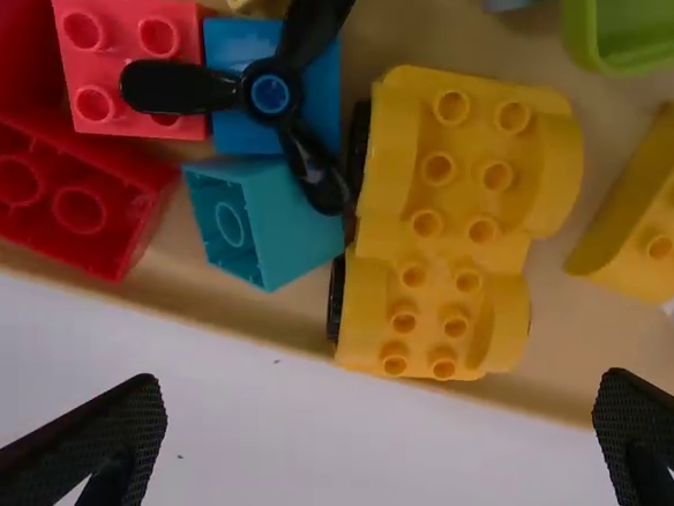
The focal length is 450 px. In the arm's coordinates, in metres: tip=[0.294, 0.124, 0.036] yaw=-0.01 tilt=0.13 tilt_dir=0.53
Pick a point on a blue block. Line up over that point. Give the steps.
Blue block: pixel (262, 233)
Where the gripper would land: (366, 305)
Offset right in the image ≈ -0.026 m
Offset up in the image ≈ 0.025 m
Image right, in the arm's axes = (cos(yaw), sin(yaw)) = (cos(-0.01), sin(-0.01)) = (1.000, -0.010)
Image up, in the arm's axes = (-sin(yaw), cos(yaw)) = (0.010, 1.000)
Move = offset right × image right + offset up × image up = -0.026 × (1.000, -0.010) + 0.025 × (0.010, 1.000) = (-0.026, 0.025) m
New position = tip + move = (0.294, 0.124) + (-0.026, 0.025) = (0.268, 0.149) m
Distance to move = √((-0.026)² + 0.025²) = 0.036 m
Lined up before moving (within 0.02 m)? 0.036 ≥ 0.02, so no
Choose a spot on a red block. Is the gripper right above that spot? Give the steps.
Red block: pixel (83, 199)
Where the gripper would land: (366, 305)
Offset right in the image ≈ -0.075 m
Offset up in the image ≈ 0.031 m
Image right, in the arm's axes = (cos(yaw), sin(yaw)) = (cos(-0.01), sin(-0.01)) = (1.000, -0.010)
Image up, in the arm's axes = (-sin(yaw), cos(yaw)) = (0.010, 1.000)
Move = offset right × image right + offset up × image up = -0.075 × (1.000, -0.010) + 0.031 × (0.010, 1.000) = (-0.075, 0.032) m
New position = tip + move = (0.294, 0.124) + (-0.075, 0.032) = (0.219, 0.156) m
Distance to move = √((-0.075)² + 0.032²) = 0.082 m
Lined up (within 0.02 m)? 0.082 ≥ 0.02, so no
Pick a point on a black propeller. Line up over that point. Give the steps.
Black propeller: pixel (155, 87)
Where the gripper would land: (366, 305)
Offset right in the image ≈ -0.049 m
Offset up in the image ≈ 0.061 m
Image right, in the arm's axes = (cos(yaw), sin(yaw)) = (cos(-0.01), sin(-0.01)) = (1.000, -0.010)
Image up, in the arm's axes = (-sin(yaw), cos(yaw)) = (0.010, 1.000)
Move = offset right × image right + offset up × image up = -0.049 × (1.000, -0.010) + 0.061 × (0.010, 1.000) = (-0.048, 0.061) m
New position = tip + move = (0.294, 0.124) + (-0.048, 0.061) = (0.246, 0.185) m
Distance to move = √((-0.048)² + 0.061²) = 0.078 m
Lined up before moving (within 0.02 m)? 0.078 ≥ 0.02, so no
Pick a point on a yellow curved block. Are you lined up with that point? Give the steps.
Yellow curved block: pixel (660, 229)
Where the gripper would land: (366, 305)
Offset right in the image ≈ 0.093 m
Offset up in the image ≈ 0.016 m
Image right, in the arm's axes = (cos(yaw), sin(yaw)) = (cos(-0.01), sin(-0.01)) = (1.000, -0.010)
Image up, in the arm's axes = (-sin(yaw), cos(yaw)) = (0.010, 1.000)
Move = offset right × image right + offset up × image up = 0.093 × (1.000, -0.010) + 0.016 × (0.010, 1.000) = (0.093, 0.015) m
New position = tip + move = (0.294, 0.124) + (0.093, 0.015) = (0.387, 0.139) m
Distance to move = √(0.093² + 0.015²) = 0.094 m
Lined up (within 0.02 m)? 0.094 ≥ 0.02, so no
